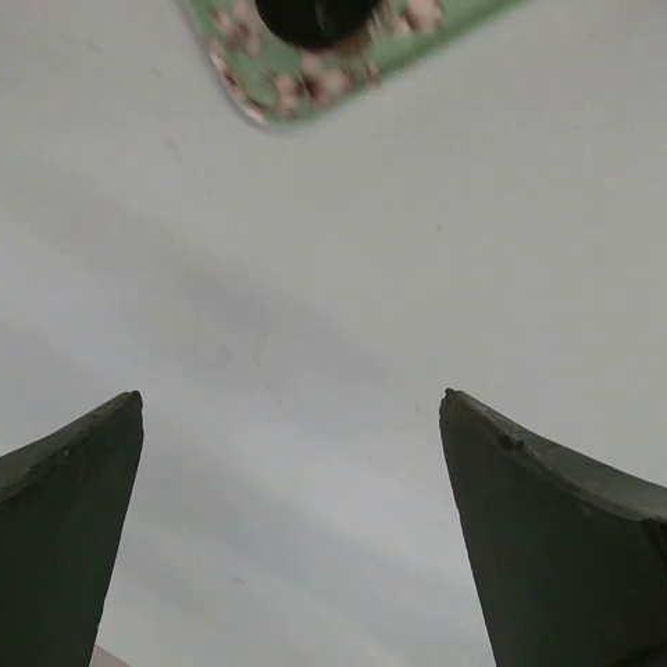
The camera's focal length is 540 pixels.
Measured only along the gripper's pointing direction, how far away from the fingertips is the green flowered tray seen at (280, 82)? Still 26.6 centimeters.
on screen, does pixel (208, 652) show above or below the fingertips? Pixel (208, 652) appears below the fingertips in the picture.
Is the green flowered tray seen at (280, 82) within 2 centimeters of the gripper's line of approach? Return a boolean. false
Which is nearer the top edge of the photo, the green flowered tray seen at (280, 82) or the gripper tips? The green flowered tray seen at (280, 82) is nearer the top of the photo than the gripper tips.
